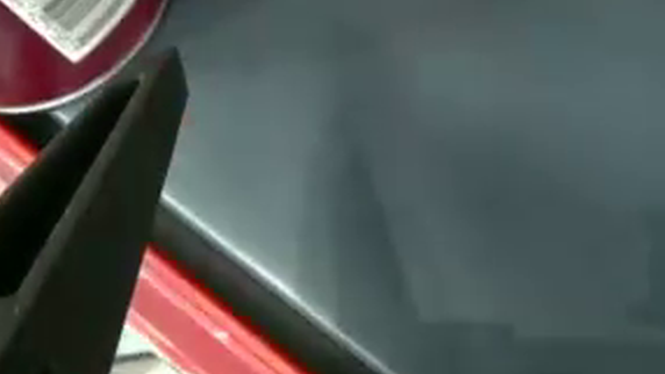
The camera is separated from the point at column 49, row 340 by 87 mm.
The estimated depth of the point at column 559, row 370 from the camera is 152 mm.
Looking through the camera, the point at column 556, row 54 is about 172 mm away.
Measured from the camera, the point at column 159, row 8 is 191 mm away.
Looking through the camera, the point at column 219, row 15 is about 189 mm away.
